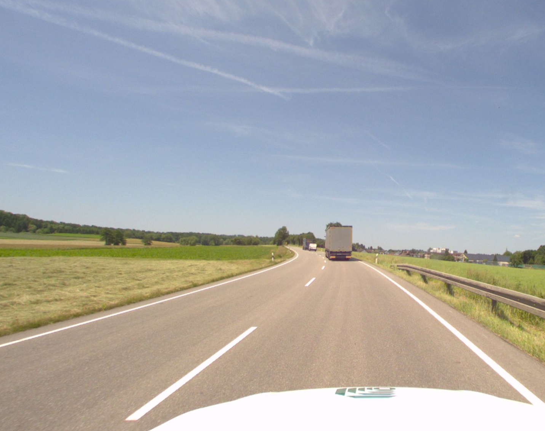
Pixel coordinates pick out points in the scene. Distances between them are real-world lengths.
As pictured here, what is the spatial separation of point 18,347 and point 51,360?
1340 mm

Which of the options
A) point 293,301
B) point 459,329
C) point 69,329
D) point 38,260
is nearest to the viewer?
point 459,329

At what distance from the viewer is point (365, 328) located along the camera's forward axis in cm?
664

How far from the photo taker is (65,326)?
28.9 feet

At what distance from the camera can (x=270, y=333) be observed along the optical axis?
22.0 ft

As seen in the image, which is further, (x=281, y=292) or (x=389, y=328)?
(x=281, y=292)

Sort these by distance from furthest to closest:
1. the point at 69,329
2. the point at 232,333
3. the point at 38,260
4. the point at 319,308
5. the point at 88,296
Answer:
1. the point at 38,260
2. the point at 88,296
3. the point at 319,308
4. the point at 69,329
5. the point at 232,333

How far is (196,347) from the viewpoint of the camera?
617 centimetres

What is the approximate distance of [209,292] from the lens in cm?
1407

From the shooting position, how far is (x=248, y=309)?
9780 millimetres

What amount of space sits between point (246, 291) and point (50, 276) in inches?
794

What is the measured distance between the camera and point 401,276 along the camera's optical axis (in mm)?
18271

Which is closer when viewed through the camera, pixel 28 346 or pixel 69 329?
pixel 28 346

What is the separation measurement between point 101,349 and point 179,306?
175 inches

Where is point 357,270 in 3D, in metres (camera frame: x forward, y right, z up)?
(24.09, 5.79, -3.64)

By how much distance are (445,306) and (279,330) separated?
14.6 ft

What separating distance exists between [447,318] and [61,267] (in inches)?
1409

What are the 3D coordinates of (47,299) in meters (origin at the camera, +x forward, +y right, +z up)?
(18.54, -9.33, -3.71)

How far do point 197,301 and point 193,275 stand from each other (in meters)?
21.6

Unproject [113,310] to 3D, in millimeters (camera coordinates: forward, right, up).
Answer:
(10730, -3939, -2497)

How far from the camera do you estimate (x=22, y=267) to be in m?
38.7

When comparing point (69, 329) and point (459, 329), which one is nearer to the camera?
point (459, 329)

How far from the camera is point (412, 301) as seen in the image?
9682 mm
